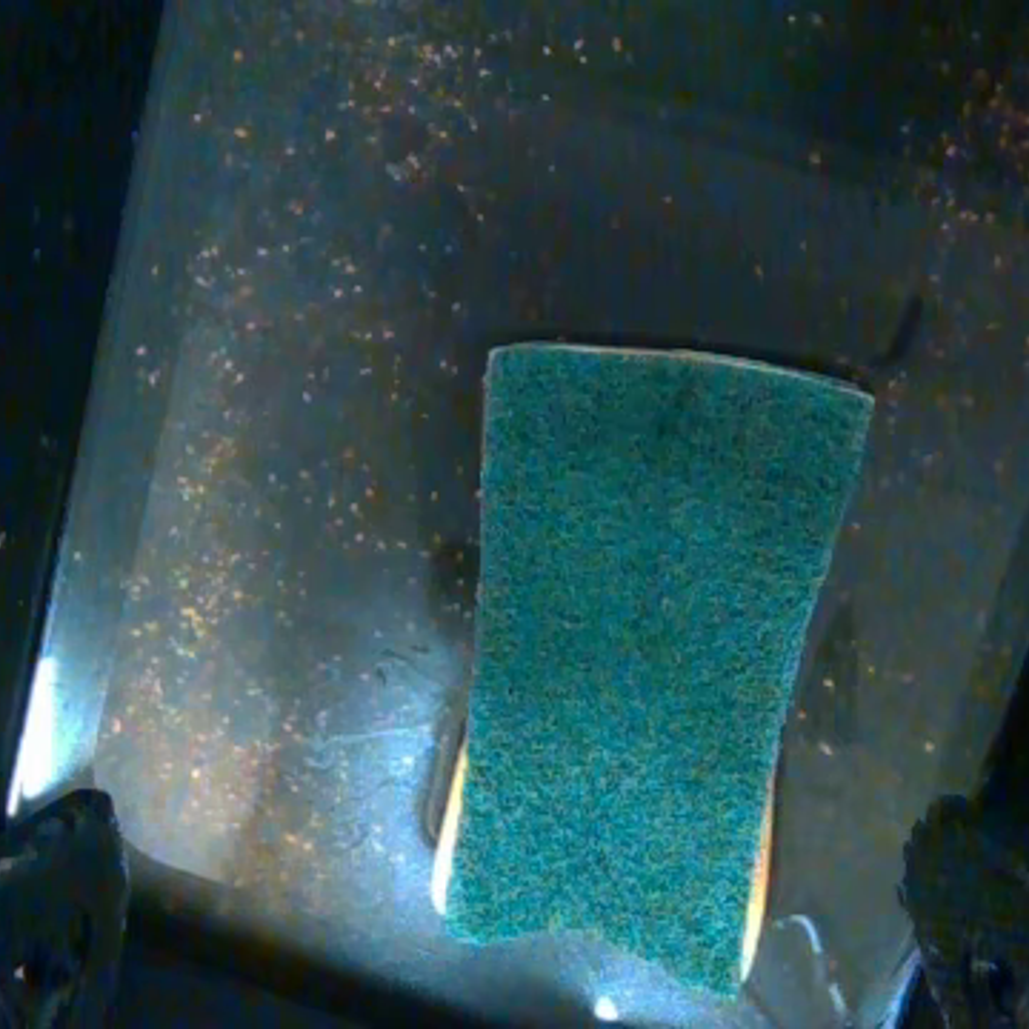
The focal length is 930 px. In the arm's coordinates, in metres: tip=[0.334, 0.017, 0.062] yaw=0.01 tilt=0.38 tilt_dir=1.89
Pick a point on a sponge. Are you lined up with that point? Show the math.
Sponge: pixel (670, 458)
Where the gripper would land: (557, 677)
Offset right in the picture ≈ 0.018 m
Offset up in the picture ≈ 0.038 m
Picture right, in the arm's axes = (cos(yaw), sin(yaw)) = (cos(0.01), sin(0.01)) = (1.000, 0.010)
Picture up, in the arm's axes = (-sin(yaw), cos(yaw)) = (-0.010, 1.000)
Move = offset right · picture right + offset up · picture up = 0.018 · (1.000, 0.010) + 0.038 · (-0.010, 1.000) = (0.018, 0.038) m
Goal = tip + move = (0.334, 0.017) + (0.018, 0.038) = (0.352, 0.055) m
Distance to move = √(0.018² + 0.038²) = 0.042 m
Lined up (within 0.02 m)? 0.042 ≥ 0.02, so no
